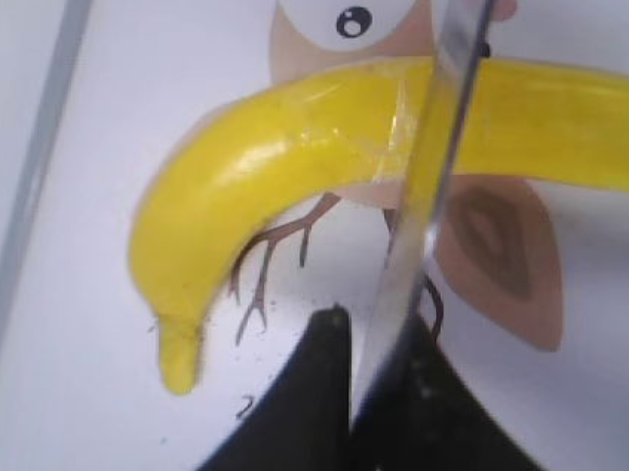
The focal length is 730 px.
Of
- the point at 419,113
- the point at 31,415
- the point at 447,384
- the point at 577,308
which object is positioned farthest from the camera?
the point at 31,415

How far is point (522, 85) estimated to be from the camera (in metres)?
0.18

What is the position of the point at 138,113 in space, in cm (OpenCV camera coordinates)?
(-5.5, -3.8, 22.8)

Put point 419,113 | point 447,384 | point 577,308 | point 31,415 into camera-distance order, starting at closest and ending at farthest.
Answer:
point 447,384
point 419,113
point 577,308
point 31,415

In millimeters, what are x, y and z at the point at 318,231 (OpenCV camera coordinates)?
(1, -1, 225)

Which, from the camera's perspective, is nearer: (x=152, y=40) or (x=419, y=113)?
(x=419, y=113)

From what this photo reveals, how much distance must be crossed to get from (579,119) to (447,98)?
0.111ft

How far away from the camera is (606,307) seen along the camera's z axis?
21.8cm

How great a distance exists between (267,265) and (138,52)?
0.08m

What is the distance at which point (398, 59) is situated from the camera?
0.19 metres

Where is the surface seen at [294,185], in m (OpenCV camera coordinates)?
(-0.005, -0.013, 0.196)

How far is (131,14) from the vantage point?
0.23 meters

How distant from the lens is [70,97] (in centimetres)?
23.0

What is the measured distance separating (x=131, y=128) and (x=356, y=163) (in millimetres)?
79

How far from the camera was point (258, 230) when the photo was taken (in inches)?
8.91

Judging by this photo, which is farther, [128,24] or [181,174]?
[128,24]

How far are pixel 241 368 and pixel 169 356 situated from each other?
0.076 ft

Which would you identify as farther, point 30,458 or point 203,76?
point 30,458

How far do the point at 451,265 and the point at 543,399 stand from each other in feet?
0.16

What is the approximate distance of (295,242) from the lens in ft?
0.74

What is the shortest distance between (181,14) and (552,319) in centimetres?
14.7

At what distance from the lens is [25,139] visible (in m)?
0.23

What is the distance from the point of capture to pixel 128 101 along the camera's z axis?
22.8 cm
